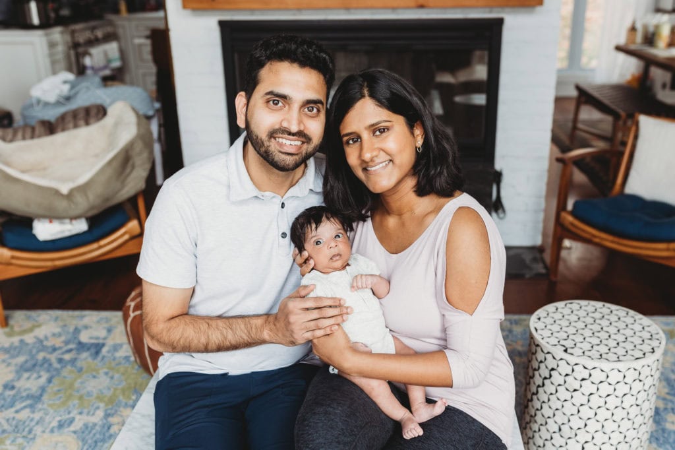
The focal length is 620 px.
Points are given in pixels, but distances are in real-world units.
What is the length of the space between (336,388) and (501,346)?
0.46 meters

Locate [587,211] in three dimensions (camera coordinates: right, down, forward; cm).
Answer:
(119, -6, 295)

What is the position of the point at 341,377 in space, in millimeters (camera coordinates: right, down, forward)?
(9, 372, 1508)

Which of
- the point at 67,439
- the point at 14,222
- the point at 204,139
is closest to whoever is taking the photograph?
the point at 67,439

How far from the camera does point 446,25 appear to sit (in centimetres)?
315

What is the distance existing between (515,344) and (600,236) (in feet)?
2.32

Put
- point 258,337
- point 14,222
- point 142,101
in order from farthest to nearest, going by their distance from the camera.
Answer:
point 142,101
point 14,222
point 258,337

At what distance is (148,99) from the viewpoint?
4414 mm

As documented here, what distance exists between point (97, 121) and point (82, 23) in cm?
309

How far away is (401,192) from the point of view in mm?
1599

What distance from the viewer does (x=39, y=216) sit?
273cm

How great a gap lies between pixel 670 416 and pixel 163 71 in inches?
153

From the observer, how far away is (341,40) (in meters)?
3.23

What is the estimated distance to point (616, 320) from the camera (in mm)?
1877

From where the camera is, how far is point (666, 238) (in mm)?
2674

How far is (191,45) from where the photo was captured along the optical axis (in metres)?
3.29

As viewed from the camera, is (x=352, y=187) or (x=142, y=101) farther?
(x=142, y=101)

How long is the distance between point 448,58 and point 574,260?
1313 millimetres

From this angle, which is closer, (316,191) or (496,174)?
(316,191)

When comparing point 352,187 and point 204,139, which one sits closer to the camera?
point 352,187

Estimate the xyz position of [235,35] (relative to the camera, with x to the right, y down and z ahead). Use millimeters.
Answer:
(-533, -988, 3238)

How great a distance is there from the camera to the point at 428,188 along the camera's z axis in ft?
5.13

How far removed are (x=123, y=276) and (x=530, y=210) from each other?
2.28 metres
